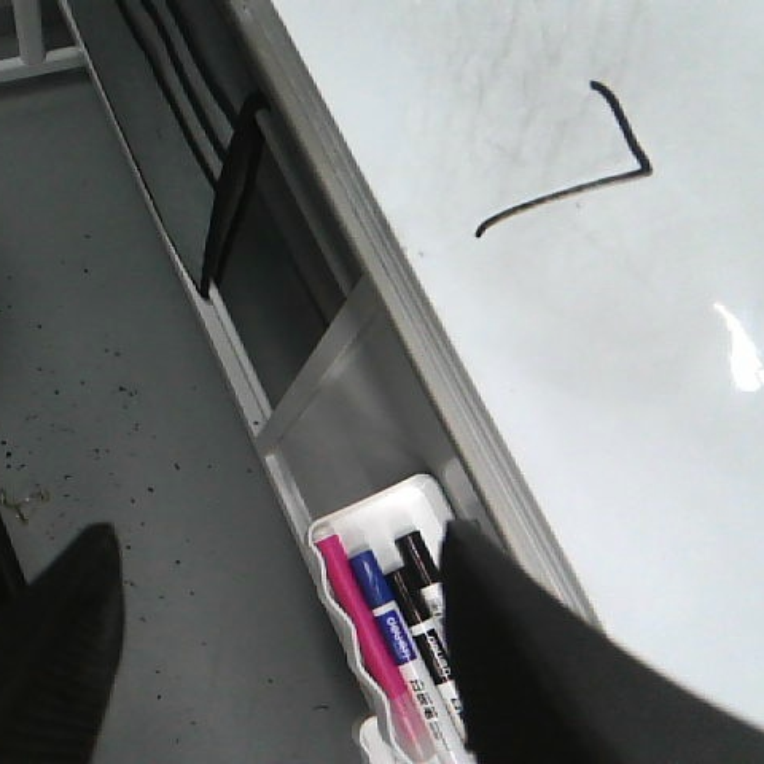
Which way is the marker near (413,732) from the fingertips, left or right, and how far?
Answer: 68 millimetres right
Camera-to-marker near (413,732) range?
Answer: around 415 millimetres
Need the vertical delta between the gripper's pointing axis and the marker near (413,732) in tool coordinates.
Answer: 257 millimetres down
